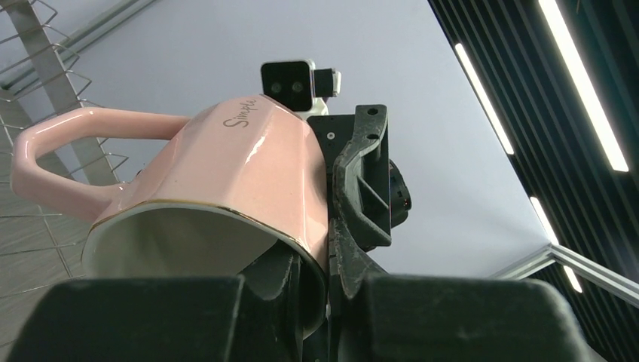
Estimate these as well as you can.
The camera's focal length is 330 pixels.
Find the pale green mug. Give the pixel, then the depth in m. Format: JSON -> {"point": null, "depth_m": null}
